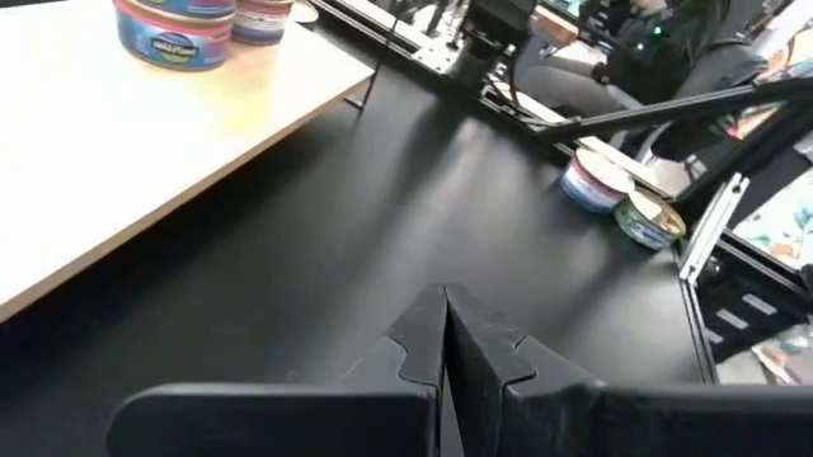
### What's the grasp width for the can at pixel <597, 183>? Tell me briefly.
Just about 7.9 centimetres.

### Estimate how far from the lens the can at pixel <597, 183> is. Tell me briefly.
It's roughly 50.3 centimetres from the lens.

